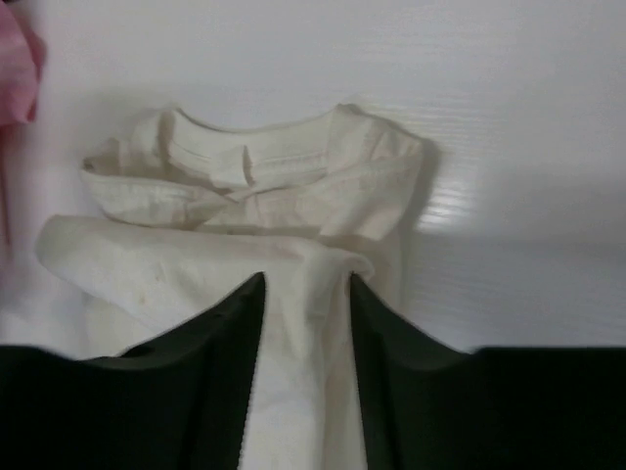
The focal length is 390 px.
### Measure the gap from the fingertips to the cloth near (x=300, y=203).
80 mm.

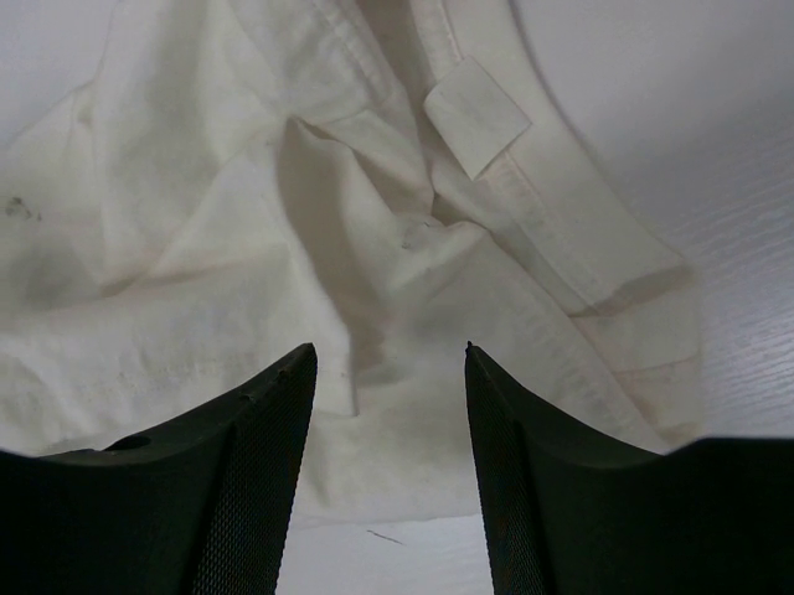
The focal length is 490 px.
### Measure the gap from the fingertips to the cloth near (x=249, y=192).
75 mm.

